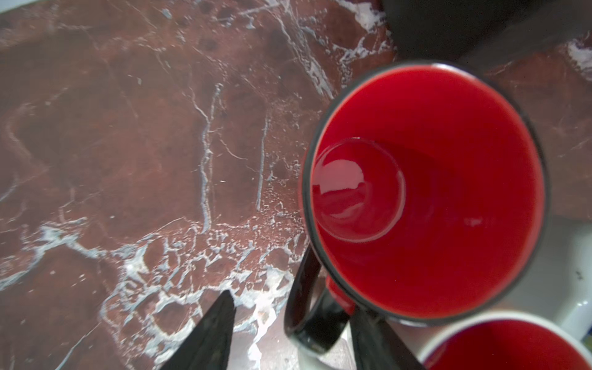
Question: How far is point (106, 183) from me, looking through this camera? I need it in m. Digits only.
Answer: 0.158

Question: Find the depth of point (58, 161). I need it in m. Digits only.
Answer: 0.158

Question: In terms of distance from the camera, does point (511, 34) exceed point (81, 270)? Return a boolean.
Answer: False

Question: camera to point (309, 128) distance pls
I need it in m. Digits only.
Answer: 0.161

